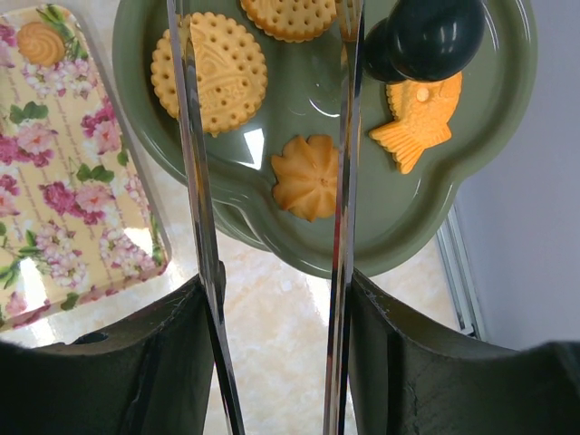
Relative to the fingertips, is the fish-shaped pastry at (x=421, y=106) or the flower-shaped pastry at (x=306, y=167) nearer? The flower-shaped pastry is the nearer one.
